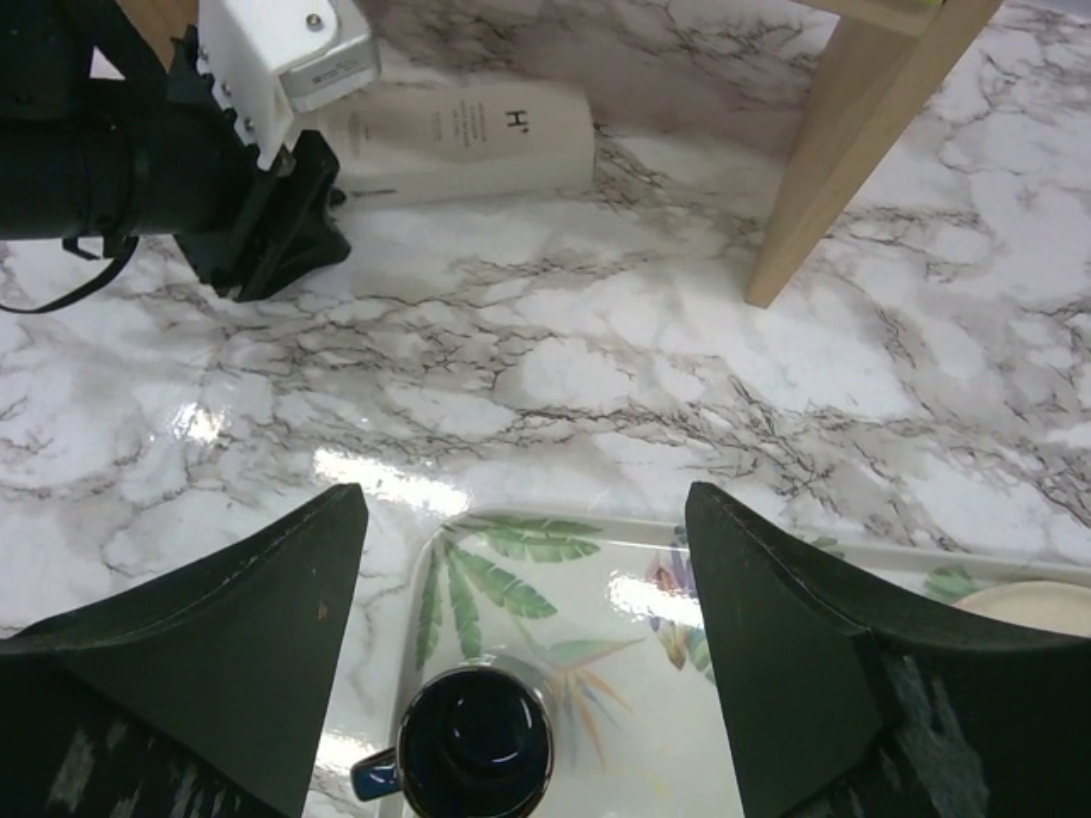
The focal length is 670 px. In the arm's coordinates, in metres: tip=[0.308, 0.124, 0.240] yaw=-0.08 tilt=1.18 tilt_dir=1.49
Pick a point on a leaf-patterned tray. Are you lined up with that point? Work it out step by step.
Leaf-patterned tray: pixel (588, 597)
Spot straight below the gripper: (537, 574)
Gap right in the image ≈ 0.027 m
Gap up in the image ≈ -0.012 m
Image right, in the arm's axes = (cos(yaw), sin(yaw)) = (cos(-0.08), sin(-0.08)) = (0.997, -0.080)
Image up, in the arm's axes = (-sin(yaw), cos(yaw)) = (0.080, 0.997)
Move = gap right × image right + gap up × image up = 0.027 × (0.997, -0.080) + (-0.012) × (0.080, 0.997) = (0.026, -0.014) m
Target = tip + move = (0.308, 0.124) + (0.026, -0.014) = (0.334, 0.110) m
Distance to move = √(0.026² + (-0.014)²) = 0.030 m
Lined up (within 0.02 m)? 0.030 ≥ 0.02, so no
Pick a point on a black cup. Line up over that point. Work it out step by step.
Black cup: pixel (471, 757)
Spot straight below the gripper: (537, 574)
Gap right in the image ≈ -0.029 m
Gap up in the image ≈ -0.081 m
Image right, in the arm's axes = (cos(yaw), sin(yaw)) = (cos(-0.08), sin(-0.08)) = (0.997, -0.080)
Image up, in the arm's axes = (-sin(yaw), cos(yaw)) = (0.080, 0.997)
Move = gap right × image right + gap up × image up = -0.029 × (0.997, -0.080) + (-0.081) × (0.080, 0.997) = (-0.035, -0.078) m
Target = tip + move = (0.308, 0.124) + (-0.035, -0.078) = (0.273, 0.046) m
Distance to move = √((-0.035)² + (-0.078)²) = 0.085 m
Lined up before the move (within 0.02 m)? 0.085 ≥ 0.02, so no
